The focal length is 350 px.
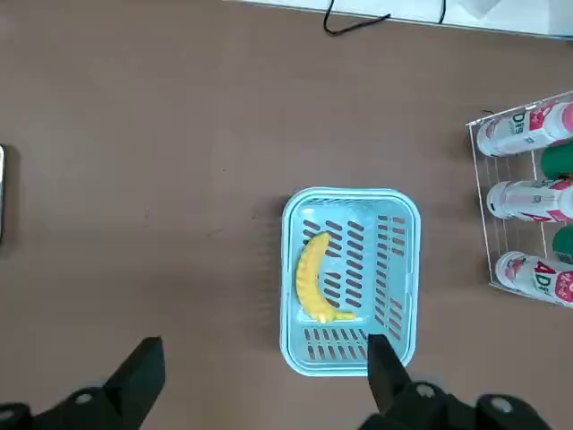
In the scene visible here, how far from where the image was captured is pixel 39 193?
61.5 cm

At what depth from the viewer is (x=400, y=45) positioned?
0.64 m

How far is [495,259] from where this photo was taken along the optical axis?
66.7cm

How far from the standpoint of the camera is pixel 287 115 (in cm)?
63.4

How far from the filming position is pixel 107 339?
0.63 metres

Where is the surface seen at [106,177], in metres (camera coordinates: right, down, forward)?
(-0.325, -0.070, 0.621)

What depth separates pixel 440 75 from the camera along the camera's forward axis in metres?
0.65

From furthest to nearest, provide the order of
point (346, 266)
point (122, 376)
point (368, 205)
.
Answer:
point (346, 266), point (368, 205), point (122, 376)

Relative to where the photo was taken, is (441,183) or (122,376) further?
(441,183)

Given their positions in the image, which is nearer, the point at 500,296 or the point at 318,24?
the point at 318,24

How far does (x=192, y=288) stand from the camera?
0.64 meters

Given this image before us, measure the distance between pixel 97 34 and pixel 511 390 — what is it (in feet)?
3.38

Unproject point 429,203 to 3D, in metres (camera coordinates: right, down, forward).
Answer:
(0.269, -0.024, 0.657)

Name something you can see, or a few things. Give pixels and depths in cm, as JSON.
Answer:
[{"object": "curved yellow banana", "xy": [313, 280], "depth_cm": 63.4}]

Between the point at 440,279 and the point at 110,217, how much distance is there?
0.63 meters

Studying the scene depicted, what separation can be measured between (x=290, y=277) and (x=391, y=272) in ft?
0.59

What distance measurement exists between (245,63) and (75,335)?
58.7 cm

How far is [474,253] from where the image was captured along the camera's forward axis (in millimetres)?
666
